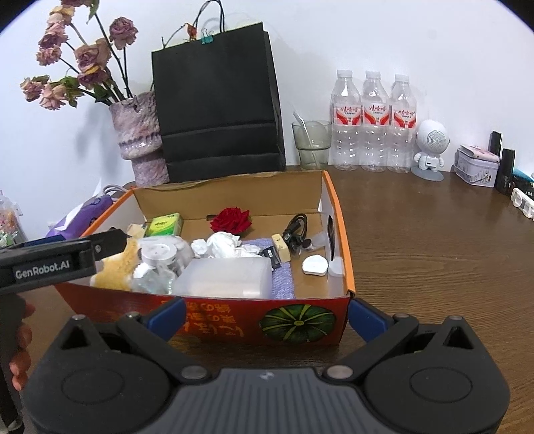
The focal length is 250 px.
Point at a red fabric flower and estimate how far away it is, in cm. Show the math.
Position in the image: (232, 220)
Endpoints: (214, 218), (251, 223)
Span in the image = sqrt((251 - 214)**2 + (223 - 218)**2) = 37 px
True span ~ 5.2 cm
Distance = focal length * true span / span in the image = 250 * 5.2 / 37 = 35.1 cm
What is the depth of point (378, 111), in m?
0.422
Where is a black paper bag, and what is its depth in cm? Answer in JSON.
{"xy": [217, 100], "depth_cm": 41.7}
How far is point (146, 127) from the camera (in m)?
0.473
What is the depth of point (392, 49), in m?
0.370
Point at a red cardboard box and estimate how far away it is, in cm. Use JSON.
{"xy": [314, 318], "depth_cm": 17.6}
